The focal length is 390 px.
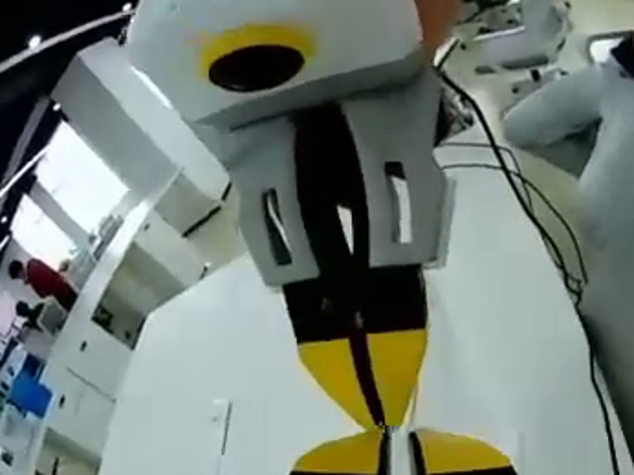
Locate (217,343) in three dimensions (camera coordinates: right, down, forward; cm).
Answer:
(-22.6, 22.8, 81.7)

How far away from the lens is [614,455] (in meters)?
0.23

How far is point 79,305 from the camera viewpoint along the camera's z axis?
9.669ft

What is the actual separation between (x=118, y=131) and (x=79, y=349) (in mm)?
2547

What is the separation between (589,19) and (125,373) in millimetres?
4311

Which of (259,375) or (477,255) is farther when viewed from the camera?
(259,375)

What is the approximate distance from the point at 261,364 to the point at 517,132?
928 millimetres

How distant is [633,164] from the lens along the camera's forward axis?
619 mm

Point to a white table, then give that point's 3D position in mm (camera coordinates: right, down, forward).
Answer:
(513, 342), at (216, 118, 382)

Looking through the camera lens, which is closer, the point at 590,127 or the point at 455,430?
the point at 455,430

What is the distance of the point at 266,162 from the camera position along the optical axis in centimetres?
13.7

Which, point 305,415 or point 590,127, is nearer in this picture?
point 305,415

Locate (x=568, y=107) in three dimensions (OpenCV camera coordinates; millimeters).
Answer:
(655, -362, 840)

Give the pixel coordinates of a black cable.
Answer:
(532,204)

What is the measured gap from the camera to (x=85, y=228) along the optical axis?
5.12m

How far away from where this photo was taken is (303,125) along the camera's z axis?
135mm

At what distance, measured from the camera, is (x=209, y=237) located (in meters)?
3.83

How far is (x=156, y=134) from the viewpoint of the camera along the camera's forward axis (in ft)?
12.86

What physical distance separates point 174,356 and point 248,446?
45.1 centimetres
